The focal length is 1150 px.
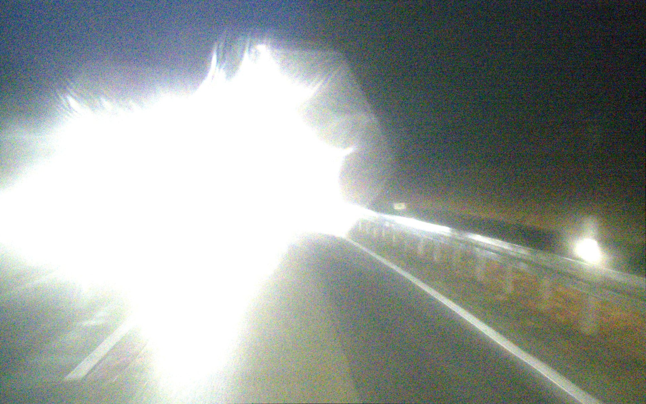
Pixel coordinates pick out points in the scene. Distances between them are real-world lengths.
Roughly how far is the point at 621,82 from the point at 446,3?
1340cm

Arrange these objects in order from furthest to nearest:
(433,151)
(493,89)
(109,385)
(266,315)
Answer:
(433,151)
(493,89)
(266,315)
(109,385)

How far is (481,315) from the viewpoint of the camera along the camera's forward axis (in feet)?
42.3

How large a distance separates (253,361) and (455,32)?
2602cm

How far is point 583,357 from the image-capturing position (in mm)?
9685

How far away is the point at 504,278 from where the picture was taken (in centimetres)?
1671

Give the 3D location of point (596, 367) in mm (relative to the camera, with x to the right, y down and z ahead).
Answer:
(2209, 1349, 9259)

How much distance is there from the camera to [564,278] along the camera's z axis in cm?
1134

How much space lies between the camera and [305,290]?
1598cm

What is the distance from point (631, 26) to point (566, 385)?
50.2 feet

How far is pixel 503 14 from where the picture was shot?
3120 centimetres

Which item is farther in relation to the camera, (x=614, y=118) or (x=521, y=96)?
(x=521, y=96)

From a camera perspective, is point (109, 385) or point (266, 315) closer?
point (109, 385)

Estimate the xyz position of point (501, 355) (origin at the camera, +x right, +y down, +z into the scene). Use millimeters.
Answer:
(1608, 1391, 10252)

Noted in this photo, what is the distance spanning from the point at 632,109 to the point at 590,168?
11.9ft

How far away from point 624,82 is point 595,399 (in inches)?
656

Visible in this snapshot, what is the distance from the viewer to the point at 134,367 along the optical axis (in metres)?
9.09

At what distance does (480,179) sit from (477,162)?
19.4ft

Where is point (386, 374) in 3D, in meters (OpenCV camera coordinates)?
(0.51, 1.36, 8.94)

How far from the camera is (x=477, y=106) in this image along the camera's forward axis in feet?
134

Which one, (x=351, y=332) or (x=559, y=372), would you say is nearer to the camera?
(x=559, y=372)

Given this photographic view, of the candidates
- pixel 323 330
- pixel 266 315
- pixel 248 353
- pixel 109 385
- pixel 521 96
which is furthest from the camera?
pixel 521 96

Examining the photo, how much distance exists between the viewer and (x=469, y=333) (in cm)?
1154
